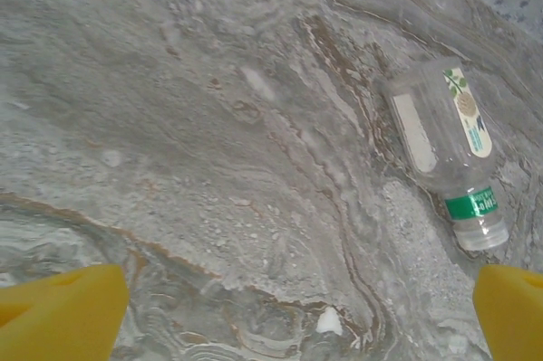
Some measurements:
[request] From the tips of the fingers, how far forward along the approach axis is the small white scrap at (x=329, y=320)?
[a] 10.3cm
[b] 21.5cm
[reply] [a] 10.3cm
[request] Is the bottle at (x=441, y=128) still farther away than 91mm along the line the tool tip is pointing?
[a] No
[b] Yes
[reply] [b] Yes
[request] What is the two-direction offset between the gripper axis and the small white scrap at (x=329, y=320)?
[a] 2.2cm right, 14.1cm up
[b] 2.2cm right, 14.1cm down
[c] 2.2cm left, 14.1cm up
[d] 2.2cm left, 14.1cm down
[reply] [b] 2.2cm right, 14.1cm down
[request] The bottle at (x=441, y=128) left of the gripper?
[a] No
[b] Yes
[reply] [a] No
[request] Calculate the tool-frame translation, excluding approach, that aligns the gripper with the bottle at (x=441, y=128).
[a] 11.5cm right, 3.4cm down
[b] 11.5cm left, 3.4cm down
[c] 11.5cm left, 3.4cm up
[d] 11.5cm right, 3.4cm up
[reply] [a] 11.5cm right, 3.4cm down
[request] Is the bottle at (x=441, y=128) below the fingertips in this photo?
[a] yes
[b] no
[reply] [b] no
